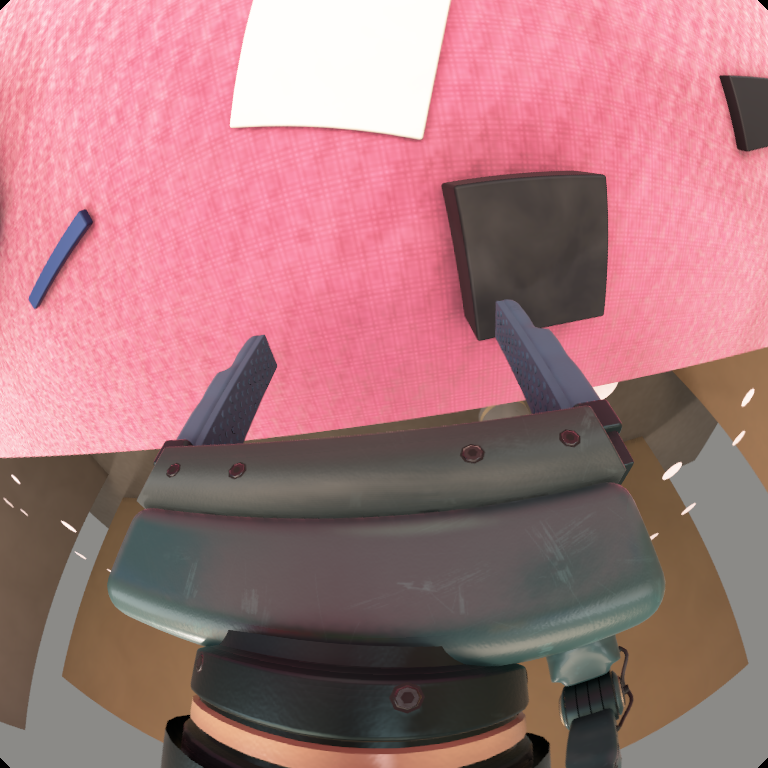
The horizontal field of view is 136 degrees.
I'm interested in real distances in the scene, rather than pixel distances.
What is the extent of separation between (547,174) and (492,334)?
0.098 m

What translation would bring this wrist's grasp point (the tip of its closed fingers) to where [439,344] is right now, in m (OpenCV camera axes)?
(0.041, -0.004, 0.073)

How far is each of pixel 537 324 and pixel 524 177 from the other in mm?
86

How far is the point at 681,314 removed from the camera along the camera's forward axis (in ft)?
0.669

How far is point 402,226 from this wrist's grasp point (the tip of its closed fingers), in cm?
7.3

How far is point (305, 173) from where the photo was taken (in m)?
0.152

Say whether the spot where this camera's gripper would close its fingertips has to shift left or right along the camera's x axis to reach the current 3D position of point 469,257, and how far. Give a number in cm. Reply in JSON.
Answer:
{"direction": "right", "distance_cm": 4.6}

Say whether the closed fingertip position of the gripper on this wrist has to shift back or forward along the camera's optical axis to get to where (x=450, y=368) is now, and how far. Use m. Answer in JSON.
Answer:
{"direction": "forward", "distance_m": 0.086}

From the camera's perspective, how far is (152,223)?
158 mm

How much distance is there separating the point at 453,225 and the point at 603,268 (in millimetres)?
94

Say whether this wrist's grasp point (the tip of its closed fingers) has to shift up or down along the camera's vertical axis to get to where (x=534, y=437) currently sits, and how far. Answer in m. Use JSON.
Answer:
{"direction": "down", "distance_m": 0.035}

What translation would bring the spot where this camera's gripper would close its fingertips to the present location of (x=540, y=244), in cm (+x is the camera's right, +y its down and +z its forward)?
(8.5, -5.0, -0.4)

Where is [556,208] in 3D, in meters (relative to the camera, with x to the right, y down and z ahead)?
(0.089, -0.091, 0.134)

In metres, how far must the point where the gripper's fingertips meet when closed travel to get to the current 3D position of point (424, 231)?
0.076

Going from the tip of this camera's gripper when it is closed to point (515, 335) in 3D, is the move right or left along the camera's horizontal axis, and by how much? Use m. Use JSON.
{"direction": "right", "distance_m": 0.053}

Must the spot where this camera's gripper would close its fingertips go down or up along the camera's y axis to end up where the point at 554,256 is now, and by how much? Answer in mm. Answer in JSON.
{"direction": "up", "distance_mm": 46}

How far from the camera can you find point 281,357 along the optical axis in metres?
0.227

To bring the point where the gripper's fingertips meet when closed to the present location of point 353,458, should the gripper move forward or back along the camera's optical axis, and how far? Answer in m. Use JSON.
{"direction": "back", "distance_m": 0.087}

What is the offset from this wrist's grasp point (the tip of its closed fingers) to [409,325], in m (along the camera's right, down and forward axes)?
(0.019, -0.015, 0.064)

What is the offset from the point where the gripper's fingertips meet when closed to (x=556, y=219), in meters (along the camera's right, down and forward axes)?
(0.093, -0.062, -0.014)
